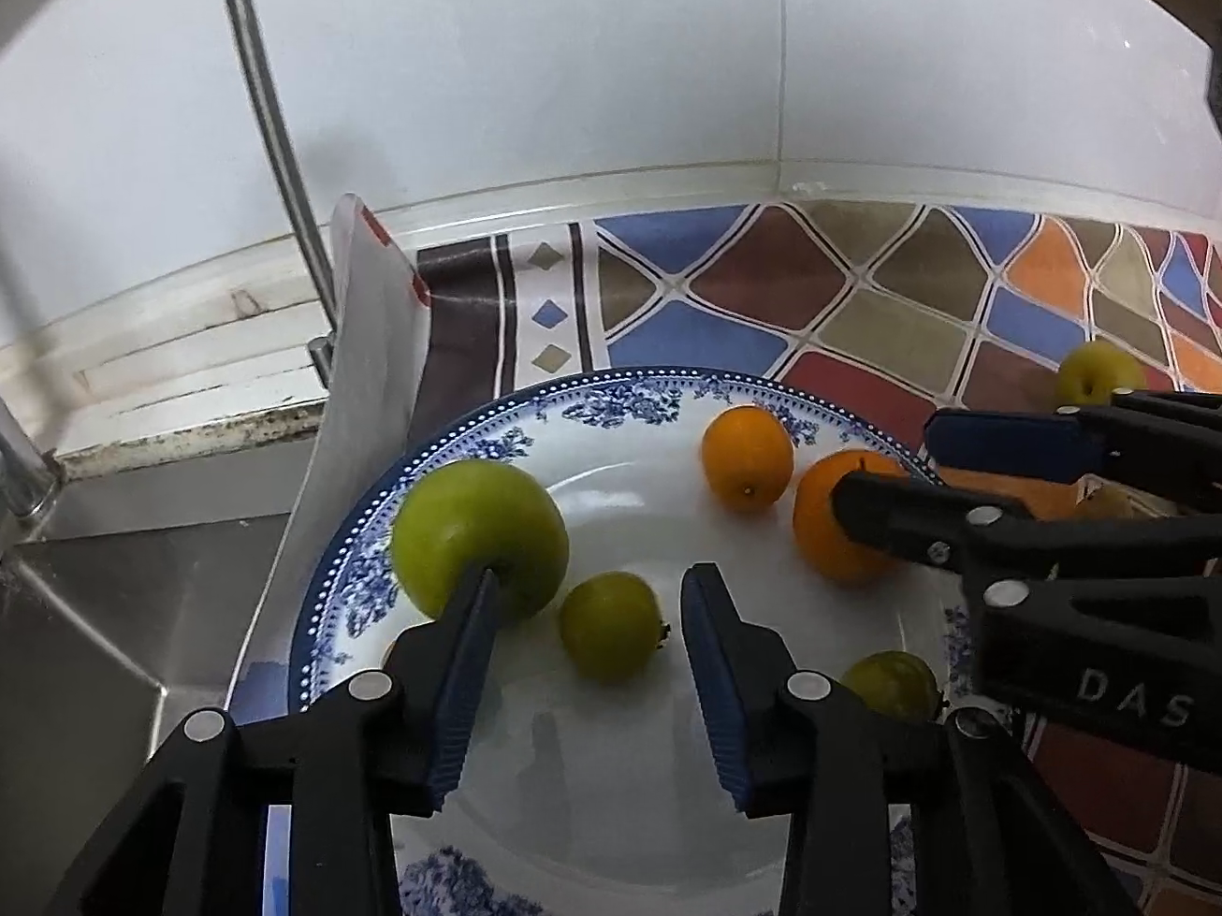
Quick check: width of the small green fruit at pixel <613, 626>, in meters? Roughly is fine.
0.03m
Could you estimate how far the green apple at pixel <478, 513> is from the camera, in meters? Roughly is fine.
0.14m
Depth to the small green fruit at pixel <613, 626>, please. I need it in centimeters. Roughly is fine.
14cm
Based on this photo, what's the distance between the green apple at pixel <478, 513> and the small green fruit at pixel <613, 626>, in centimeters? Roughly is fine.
5cm
